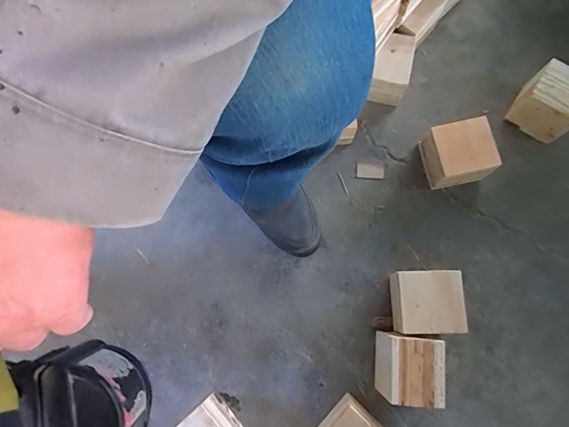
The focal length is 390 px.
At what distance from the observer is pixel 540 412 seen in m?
0.624

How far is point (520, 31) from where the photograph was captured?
2.697 ft

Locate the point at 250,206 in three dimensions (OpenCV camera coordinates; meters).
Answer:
(-0.053, -0.010, 0.615)

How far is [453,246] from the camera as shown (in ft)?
2.248

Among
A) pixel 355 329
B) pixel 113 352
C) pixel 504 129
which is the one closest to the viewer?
pixel 113 352

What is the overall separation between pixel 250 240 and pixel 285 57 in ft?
1.613

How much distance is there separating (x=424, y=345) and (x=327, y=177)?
0.318m

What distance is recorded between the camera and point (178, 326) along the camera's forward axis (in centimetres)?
66.3

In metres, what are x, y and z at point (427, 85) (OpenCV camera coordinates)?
(0.277, -0.248, 0.754)

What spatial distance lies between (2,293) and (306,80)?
18.9cm

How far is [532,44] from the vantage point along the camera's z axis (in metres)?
0.814

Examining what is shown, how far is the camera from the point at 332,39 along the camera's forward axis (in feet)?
0.740

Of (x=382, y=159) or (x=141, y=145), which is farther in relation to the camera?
(x=382, y=159)

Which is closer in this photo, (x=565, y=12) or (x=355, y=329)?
(x=355, y=329)

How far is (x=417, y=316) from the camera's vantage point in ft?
1.913

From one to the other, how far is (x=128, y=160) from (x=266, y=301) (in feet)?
1.724

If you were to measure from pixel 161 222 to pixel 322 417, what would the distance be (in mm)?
425

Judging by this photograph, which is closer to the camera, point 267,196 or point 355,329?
point 267,196

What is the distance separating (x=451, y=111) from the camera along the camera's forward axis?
73.6 centimetres

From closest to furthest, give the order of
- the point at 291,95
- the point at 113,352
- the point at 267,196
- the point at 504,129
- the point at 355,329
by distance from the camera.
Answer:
the point at 291,95, the point at 113,352, the point at 267,196, the point at 355,329, the point at 504,129

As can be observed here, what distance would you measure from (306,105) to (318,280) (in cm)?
46.9

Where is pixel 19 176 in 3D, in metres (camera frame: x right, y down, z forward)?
(-0.105, -0.015, 0.158)

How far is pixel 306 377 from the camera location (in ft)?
2.102
